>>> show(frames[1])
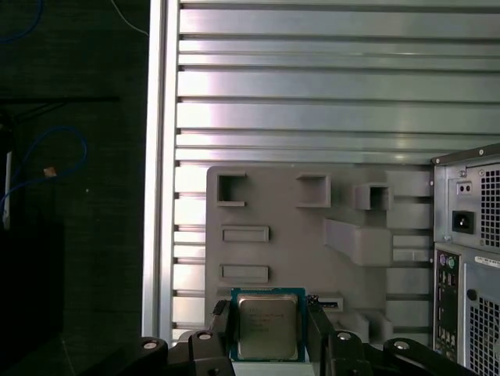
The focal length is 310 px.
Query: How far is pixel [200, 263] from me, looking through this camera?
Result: Around 15.0 inches
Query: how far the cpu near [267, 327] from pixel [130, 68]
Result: Around 52.1 inches
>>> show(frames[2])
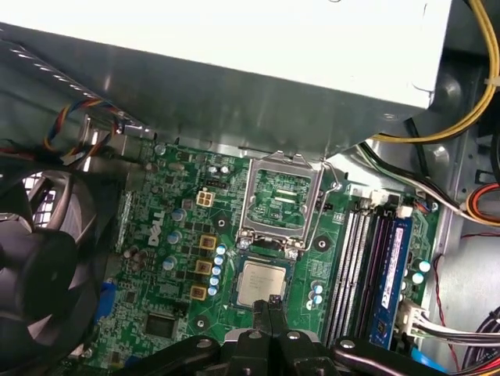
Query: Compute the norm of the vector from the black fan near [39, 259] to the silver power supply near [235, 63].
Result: Around 4.3 inches
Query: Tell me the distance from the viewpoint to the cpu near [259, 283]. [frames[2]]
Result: Around 8.7 inches
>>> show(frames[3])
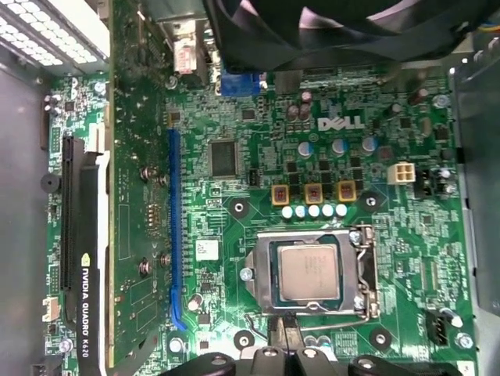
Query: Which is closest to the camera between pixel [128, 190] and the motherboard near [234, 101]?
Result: Pixel [128, 190]
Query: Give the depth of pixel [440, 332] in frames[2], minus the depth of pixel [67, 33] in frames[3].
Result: 1.3 inches
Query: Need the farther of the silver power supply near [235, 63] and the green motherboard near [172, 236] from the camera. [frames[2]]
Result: The green motherboard
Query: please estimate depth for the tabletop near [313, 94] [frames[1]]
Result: Around 15.1 inches
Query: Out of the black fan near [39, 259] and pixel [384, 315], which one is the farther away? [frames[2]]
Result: Pixel [384, 315]
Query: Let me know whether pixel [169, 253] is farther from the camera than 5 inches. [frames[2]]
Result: Yep
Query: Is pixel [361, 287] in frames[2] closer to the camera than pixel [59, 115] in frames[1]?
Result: Yep
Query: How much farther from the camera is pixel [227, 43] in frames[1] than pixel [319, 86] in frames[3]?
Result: 8.0 inches
